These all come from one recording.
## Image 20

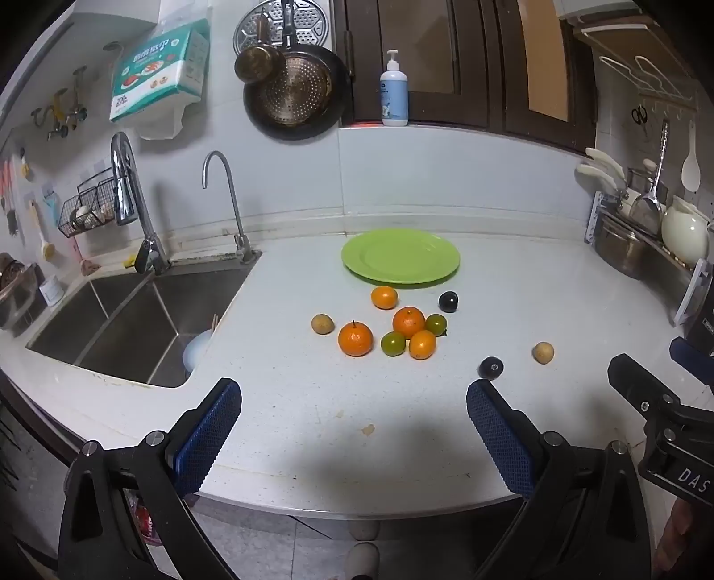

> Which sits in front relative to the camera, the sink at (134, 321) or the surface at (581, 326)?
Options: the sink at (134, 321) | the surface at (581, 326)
the surface at (581, 326)
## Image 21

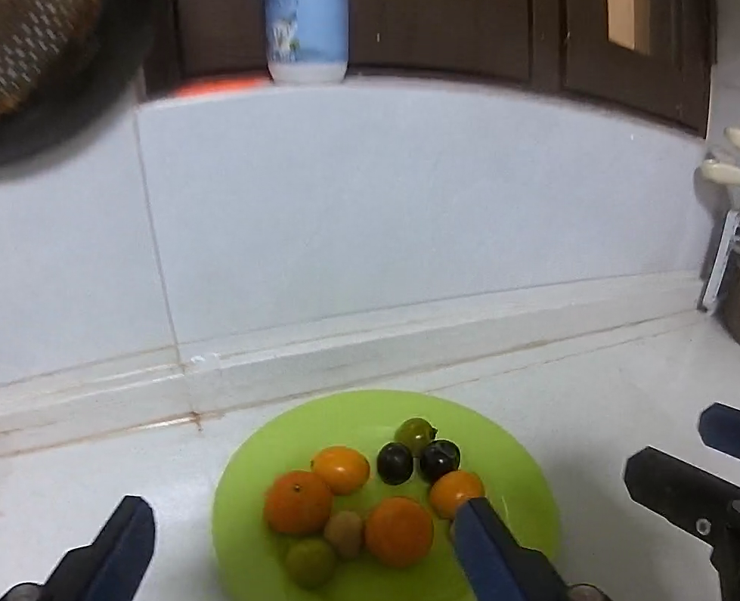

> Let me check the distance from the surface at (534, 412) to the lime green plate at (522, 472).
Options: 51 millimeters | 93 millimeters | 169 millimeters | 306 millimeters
93 millimeters
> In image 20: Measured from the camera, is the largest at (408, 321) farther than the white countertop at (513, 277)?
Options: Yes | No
No
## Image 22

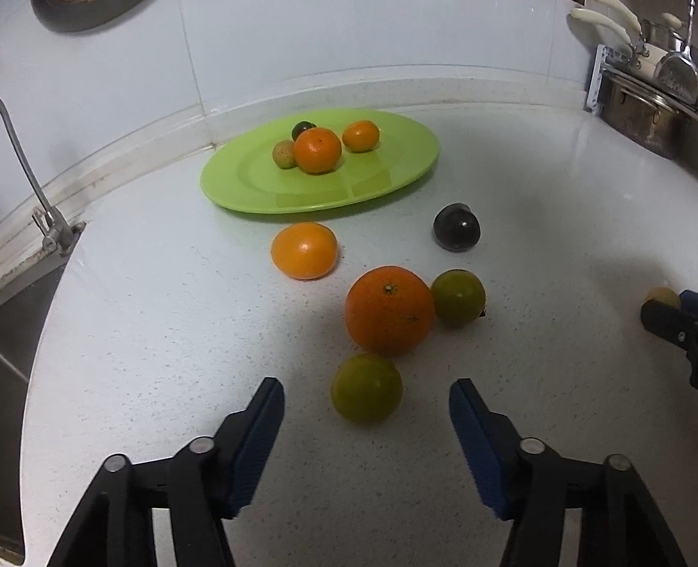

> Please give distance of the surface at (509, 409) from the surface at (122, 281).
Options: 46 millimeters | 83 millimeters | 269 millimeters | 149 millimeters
269 millimeters
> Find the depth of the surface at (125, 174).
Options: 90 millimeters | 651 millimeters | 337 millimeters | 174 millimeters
337 millimeters
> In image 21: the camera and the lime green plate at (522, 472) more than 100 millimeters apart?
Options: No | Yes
Yes
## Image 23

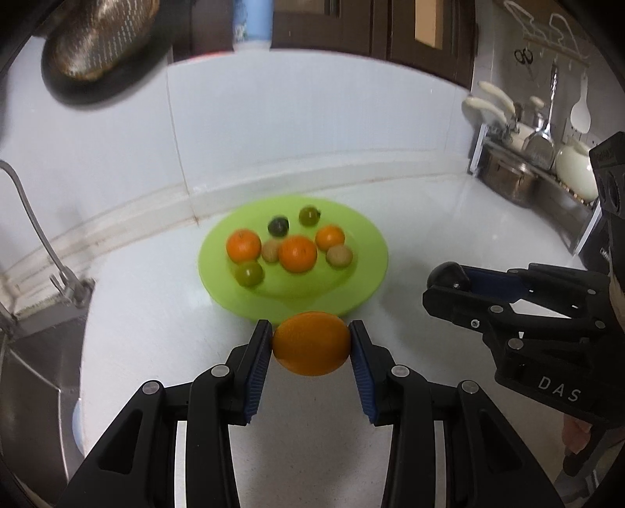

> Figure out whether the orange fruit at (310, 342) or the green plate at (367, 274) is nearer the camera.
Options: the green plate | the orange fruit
the orange fruit
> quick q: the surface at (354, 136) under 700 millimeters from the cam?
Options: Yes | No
Yes
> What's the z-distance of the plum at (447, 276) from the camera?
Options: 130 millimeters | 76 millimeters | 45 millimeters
130 millimeters
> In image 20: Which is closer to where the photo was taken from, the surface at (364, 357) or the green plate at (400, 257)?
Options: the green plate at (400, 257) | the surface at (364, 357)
the surface at (364, 357)
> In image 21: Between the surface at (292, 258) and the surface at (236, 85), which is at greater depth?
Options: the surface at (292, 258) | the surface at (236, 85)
the surface at (292, 258)
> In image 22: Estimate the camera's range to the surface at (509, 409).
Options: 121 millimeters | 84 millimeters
121 millimeters
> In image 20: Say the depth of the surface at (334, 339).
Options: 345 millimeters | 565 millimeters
345 millimeters
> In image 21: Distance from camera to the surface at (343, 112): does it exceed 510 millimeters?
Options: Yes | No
No
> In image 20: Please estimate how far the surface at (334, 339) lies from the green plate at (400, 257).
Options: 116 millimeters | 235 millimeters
235 millimeters
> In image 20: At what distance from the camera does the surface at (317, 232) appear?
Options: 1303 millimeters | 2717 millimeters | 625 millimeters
625 millimeters
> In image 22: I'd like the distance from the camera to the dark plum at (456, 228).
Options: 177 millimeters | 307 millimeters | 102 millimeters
177 millimeters
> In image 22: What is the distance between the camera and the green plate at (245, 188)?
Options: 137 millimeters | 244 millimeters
244 millimeters
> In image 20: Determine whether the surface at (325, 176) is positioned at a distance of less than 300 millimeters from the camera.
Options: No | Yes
No
